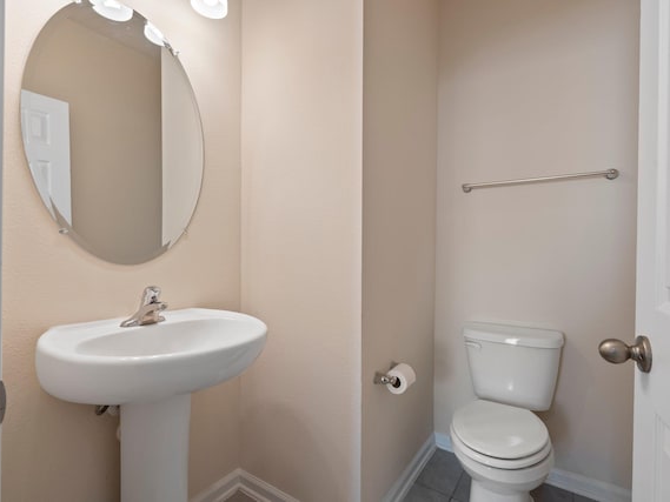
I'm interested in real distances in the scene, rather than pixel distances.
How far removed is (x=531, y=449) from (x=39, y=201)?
5.75 feet

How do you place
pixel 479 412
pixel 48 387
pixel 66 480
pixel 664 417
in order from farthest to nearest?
pixel 479 412
pixel 66 480
pixel 48 387
pixel 664 417

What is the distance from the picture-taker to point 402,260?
57.7 inches

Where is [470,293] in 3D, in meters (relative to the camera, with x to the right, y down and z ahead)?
(0.72, 0.23, 1.74)

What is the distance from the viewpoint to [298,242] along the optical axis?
1301mm

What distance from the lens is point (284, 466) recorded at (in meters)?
1.31

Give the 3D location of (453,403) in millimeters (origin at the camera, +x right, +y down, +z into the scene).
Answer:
(652, 846, 1779)

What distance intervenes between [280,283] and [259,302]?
0.15m

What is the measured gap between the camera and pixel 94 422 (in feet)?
3.25

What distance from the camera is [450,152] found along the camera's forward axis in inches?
70.6

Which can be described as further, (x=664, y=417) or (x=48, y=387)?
(x=48, y=387)

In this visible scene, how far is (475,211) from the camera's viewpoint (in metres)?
1.72

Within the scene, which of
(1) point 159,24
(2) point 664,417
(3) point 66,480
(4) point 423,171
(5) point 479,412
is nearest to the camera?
(2) point 664,417

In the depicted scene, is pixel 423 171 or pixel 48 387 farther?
pixel 423 171

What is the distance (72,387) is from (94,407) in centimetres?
37

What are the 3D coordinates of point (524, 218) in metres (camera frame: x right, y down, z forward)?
(0.94, -0.16, 1.61)

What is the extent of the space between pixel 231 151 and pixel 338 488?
4.74ft

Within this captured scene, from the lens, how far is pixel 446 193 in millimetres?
1804

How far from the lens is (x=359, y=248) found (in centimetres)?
116

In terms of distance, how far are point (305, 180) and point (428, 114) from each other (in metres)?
0.87

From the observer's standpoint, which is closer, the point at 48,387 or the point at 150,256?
the point at 48,387

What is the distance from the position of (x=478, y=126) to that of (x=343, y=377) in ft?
4.76

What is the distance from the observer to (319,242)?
125 cm
